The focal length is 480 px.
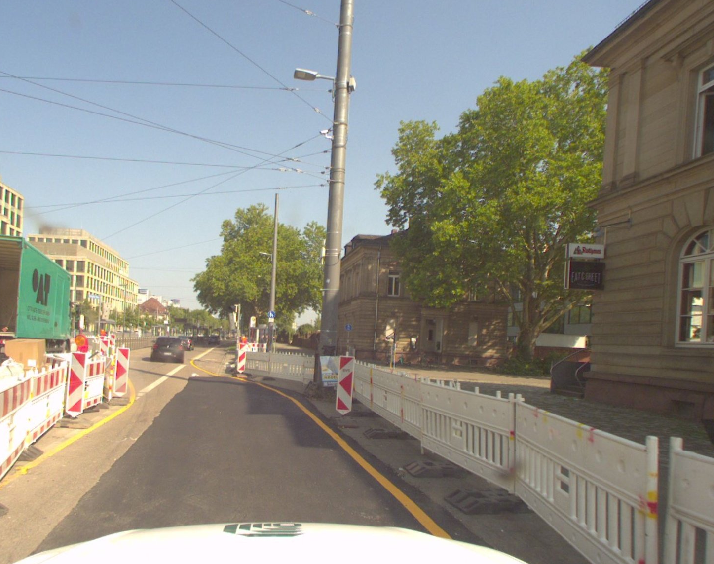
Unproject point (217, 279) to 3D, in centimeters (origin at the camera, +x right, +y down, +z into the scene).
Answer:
(-1646, -49, 5428)

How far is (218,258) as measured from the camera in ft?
185

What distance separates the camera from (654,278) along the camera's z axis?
14026 millimetres

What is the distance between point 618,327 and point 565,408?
3144mm

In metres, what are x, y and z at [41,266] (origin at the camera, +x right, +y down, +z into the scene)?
(-9.19, -0.54, 12.51)

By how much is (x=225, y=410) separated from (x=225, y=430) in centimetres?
201

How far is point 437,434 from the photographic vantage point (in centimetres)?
655

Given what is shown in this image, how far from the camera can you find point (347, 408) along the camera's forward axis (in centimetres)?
919

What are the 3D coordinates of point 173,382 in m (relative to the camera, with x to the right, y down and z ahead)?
(-6.17, 3.27, 14.91)

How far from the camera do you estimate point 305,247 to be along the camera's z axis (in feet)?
192

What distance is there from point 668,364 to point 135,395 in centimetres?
1309

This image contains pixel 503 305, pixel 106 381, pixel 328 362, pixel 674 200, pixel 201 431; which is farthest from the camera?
pixel 503 305

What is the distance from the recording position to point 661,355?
1356cm

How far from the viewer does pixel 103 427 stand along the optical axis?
7.33 m

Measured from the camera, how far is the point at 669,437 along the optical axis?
310cm

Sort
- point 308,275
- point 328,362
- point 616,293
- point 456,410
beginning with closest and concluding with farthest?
point 456,410 < point 328,362 < point 616,293 < point 308,275

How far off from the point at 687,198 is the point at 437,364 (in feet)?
88.4

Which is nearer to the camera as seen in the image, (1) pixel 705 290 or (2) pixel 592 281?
(1) pixel 705 290

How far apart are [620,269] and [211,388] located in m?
11.9

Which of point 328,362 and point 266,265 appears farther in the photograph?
point 266,265

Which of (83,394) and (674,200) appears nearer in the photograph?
(83,394)

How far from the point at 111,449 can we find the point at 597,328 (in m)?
14.0

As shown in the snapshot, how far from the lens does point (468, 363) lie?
142 ft
